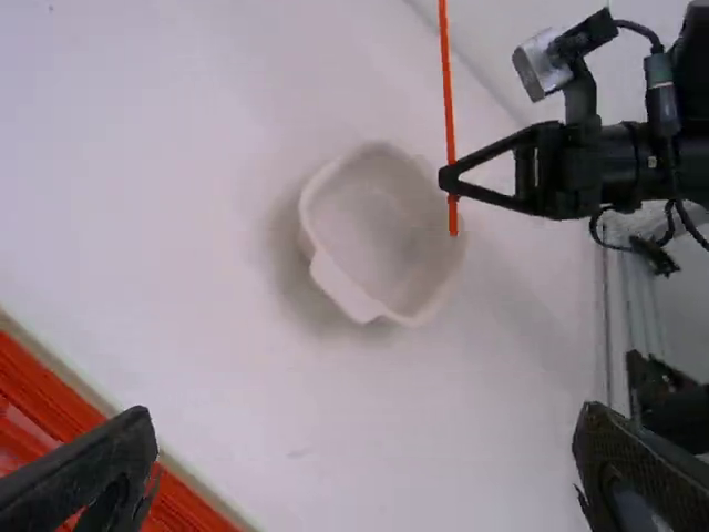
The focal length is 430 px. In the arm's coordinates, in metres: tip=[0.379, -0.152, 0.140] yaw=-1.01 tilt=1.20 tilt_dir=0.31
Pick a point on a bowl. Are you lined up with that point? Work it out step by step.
Bowl: pixel (377, 237)
Going straight down, the gripper lands at: (178, 524)
Gap right in the image: about 0.122 m
Gap up in the image: about 0.248 m
Image right, in the arm's axes = (cos(yaw), sin(yaw)) = (cos(-1.01), sin(-1.01)) = (0.532, -0.847)
Image up, in the arm's axes = (-sin(yaw), cos(yaw)) = (0.847, 0.532)
Move = gap right * image right + gap up * image up = 0.122 * (0.532, -0.847) + 0.248 * (0.847, 0.532) = (0.275, 0.029) m
Target = tip + move = (0.379, -0.152) + (0.275, 0.029) = (0.654, -0.123) m
Distance to move = sqrt(0.275^2 + 0.029^2) = 0.277 m
Lined up (within 0.02 m)? 0.277 >= 0.02, so no
